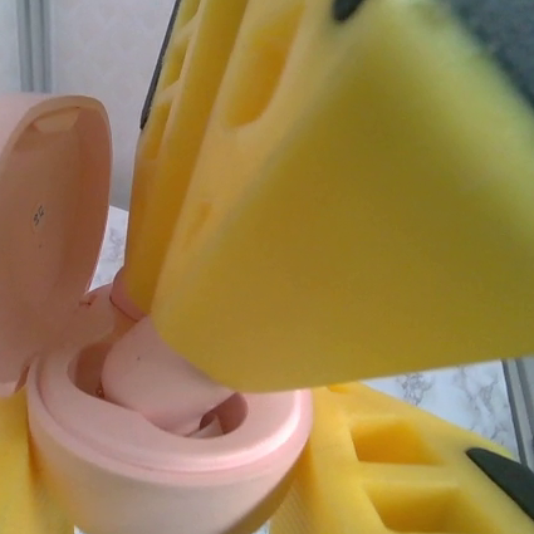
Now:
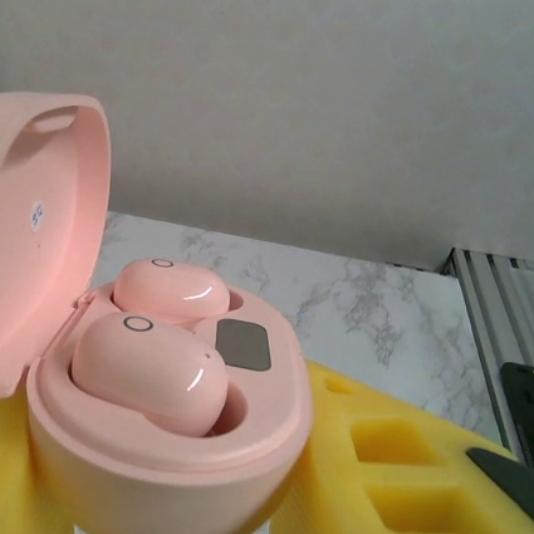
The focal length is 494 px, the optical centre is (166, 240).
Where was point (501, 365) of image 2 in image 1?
out of view
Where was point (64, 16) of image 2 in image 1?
[130, 22]
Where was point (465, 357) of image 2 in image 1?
[497, 418]
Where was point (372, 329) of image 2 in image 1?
[401, 375]
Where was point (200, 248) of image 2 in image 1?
hidden
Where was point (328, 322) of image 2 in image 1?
hidden
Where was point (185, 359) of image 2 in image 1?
moved
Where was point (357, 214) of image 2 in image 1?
hidden
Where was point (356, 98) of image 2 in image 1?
hidden
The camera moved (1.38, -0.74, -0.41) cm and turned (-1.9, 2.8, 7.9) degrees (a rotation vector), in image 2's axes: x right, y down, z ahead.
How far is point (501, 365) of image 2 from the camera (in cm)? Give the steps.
Match in image 1: out of view, so can't triangulate
Depth ≈ 52.5 cm
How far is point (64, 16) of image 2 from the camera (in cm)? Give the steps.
Match in image 1: (130, 22)
Lens distortion: small
Without the rotation = (130, 22) rotated by (1.9, -2.8, -7.9) degrees = (73, 10)
Parallax in x = 73 - 64 = 9 px, too small to triangulate
Depth ≈ 67.0 cm
